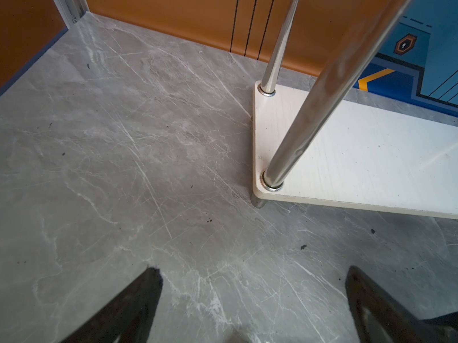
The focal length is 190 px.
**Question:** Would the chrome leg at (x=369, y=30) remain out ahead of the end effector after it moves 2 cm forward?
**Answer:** yes

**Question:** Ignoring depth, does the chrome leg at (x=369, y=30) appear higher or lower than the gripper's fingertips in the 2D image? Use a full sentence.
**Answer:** In the 2D image, the chrome leg at (x=369, y=30) appears higher than the gripper's fingertips.

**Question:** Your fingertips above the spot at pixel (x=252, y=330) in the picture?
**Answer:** Yes.

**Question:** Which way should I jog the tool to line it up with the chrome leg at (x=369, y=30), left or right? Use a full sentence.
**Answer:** To grasp the chrome leg at (x=369, y=30), the jaws have to slide right.

